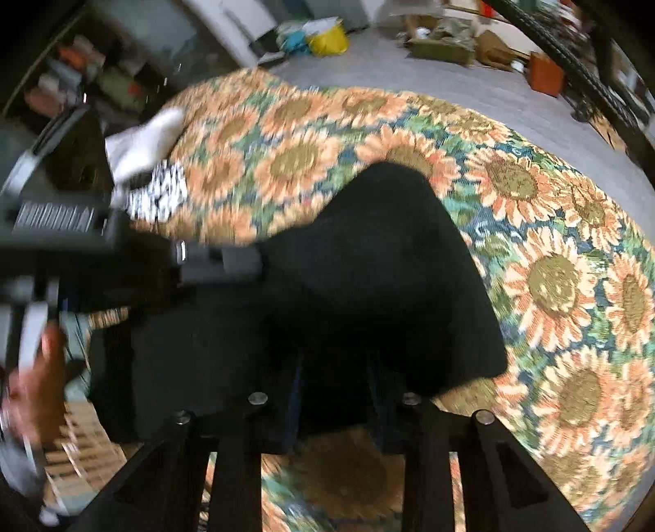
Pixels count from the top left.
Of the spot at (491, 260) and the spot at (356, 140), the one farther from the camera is the spot at (356, 140).
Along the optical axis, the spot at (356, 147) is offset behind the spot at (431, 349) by 2.6 inches.
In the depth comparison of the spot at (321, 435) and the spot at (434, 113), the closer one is the spot at (321, 435).
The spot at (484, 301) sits 5.1 inches from the camera.
